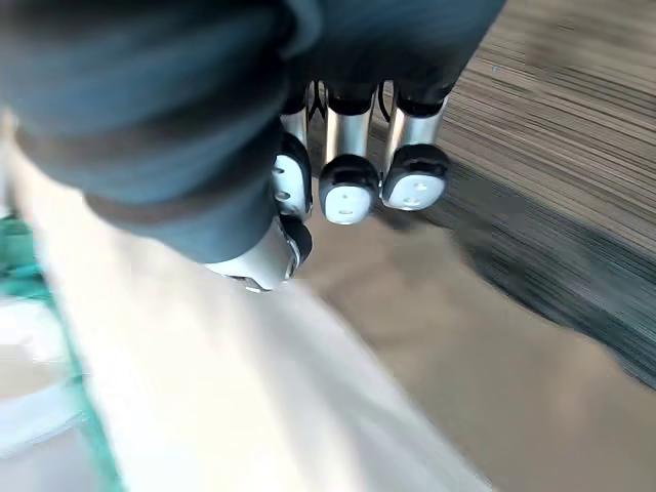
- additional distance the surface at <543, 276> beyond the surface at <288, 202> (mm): 406
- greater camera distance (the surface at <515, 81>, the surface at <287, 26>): surface at <515, 81>
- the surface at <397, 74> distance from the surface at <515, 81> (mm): 565
